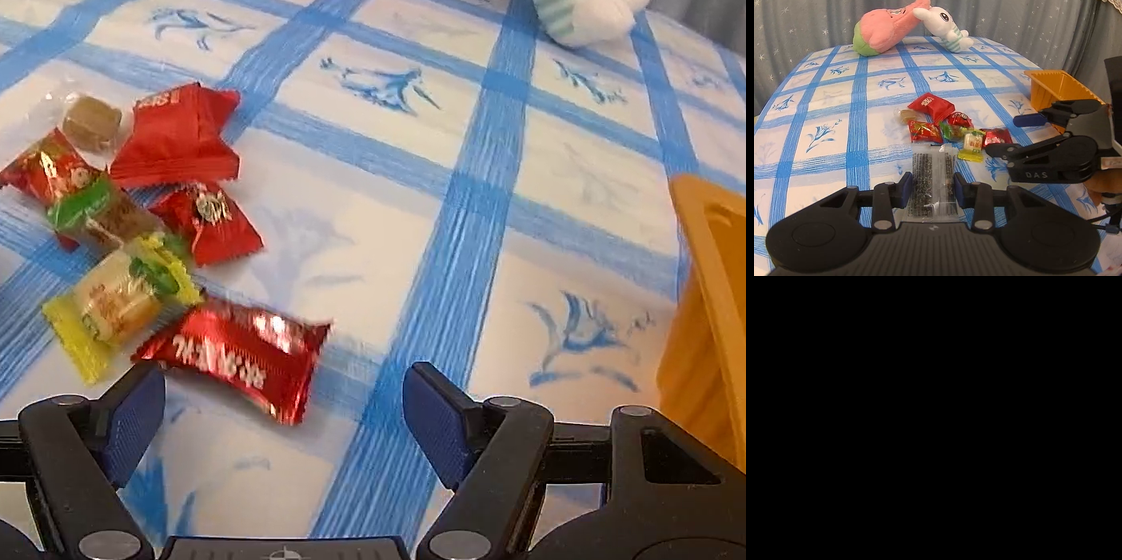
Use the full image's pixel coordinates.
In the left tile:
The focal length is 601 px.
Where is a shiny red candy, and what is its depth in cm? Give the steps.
Location: (238, 346)
Opposite edges: (160, 330), (313, 376)
Apparent size = sqrt((313 - 160)**2 + (376 - 330)**2) = 160 px
Actual size ~ 4.5 cm
Distance from the camera = focal length * actual size / apparent size = 601 * 4.5 / 160 = 16.9 cm
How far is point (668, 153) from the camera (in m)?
0.30
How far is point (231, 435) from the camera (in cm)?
15.7
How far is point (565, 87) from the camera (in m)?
0.33
